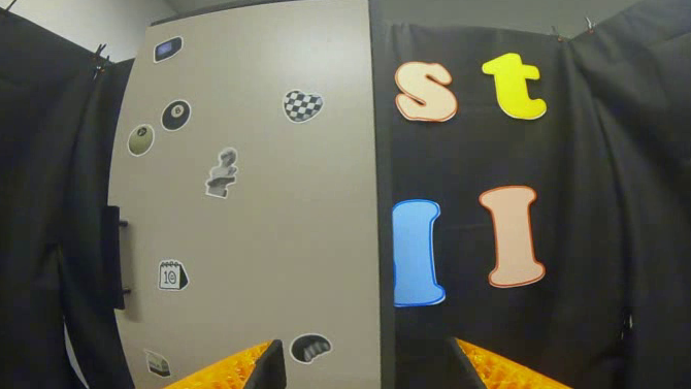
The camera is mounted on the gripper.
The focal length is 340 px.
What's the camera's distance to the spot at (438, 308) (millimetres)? 805 mm
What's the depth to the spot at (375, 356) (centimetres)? 34.8 cm
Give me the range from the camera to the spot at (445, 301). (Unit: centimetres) 80.6 cm
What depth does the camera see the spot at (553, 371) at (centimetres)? 67.6 cm
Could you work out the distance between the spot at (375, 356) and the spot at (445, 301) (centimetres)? 52.3 cm
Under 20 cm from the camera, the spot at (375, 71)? No
